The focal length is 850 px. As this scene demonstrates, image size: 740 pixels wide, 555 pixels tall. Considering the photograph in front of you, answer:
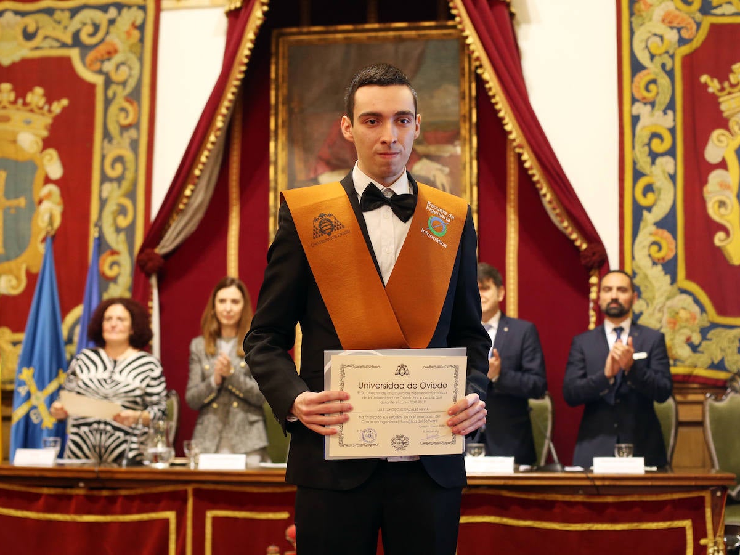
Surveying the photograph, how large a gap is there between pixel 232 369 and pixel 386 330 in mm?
2682

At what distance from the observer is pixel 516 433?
4190 mm

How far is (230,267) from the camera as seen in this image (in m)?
5.61

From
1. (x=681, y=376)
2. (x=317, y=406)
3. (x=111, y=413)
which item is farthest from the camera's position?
(x=681, y=376)

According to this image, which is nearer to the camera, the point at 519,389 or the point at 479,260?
the point at 519,389

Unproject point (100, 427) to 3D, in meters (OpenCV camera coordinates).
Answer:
(-1.33, 0.74, 4.21)

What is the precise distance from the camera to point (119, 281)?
561 cm

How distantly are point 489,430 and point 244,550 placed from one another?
134 cm

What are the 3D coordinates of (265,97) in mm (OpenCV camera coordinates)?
(-703, -1209, 5725)

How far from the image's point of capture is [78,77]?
232 inches

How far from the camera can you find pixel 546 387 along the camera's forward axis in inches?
178

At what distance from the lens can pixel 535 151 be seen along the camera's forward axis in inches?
200

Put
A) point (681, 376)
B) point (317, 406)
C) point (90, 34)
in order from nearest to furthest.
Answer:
point (317, 406)
point (681, 376)
point (90, 34)

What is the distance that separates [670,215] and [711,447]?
1419mm

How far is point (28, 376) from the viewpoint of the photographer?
519 cm

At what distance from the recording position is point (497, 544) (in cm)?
340

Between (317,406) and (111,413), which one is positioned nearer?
(317,406)

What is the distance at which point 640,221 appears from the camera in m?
5.18

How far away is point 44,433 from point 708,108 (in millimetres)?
4461

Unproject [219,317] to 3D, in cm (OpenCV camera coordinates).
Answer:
(-79, 21, 448)

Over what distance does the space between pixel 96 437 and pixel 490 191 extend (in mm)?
2786

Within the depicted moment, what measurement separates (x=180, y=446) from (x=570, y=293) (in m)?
2.64
